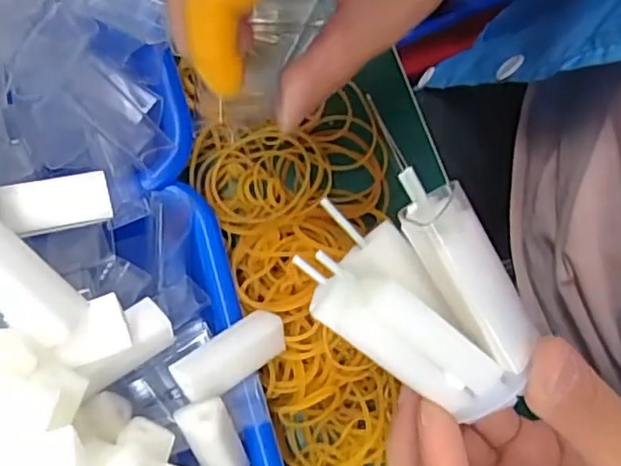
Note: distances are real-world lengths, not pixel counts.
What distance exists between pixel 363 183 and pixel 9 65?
0.533 feet

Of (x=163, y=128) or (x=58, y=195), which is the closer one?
(x=58, y=195)

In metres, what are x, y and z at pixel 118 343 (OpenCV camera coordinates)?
(-0.069, 0.039, 0.219)

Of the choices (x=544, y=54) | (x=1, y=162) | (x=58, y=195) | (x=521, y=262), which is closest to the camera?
(x=58, y=195)

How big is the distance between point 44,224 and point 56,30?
0.278ft

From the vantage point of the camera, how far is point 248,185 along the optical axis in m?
0.29

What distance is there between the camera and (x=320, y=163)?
0.963 feet

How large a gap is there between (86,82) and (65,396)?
5.43 inches

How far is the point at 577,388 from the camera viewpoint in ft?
0.56

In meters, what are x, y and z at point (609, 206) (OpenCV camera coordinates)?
(0.157, -0.014, 0.321)

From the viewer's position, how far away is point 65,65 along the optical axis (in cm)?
25.8

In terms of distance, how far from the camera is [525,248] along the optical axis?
0.42 m

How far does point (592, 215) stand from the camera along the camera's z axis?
33.4cm

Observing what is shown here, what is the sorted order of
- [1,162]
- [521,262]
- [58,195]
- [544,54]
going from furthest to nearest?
[521,262], [544,54], [1,162], [58,195]

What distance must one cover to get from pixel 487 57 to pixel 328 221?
0.703 ft

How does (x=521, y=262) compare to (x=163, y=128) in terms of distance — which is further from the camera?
(x=521, y=262)

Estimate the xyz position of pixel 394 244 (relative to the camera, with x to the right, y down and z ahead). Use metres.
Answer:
(0.026, 0.004, 0.192)

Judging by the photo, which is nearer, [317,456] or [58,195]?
[58,195]

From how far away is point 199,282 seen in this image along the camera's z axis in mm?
266

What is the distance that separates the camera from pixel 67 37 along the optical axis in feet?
0.83

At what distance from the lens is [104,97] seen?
267mm

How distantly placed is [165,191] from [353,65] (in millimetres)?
100
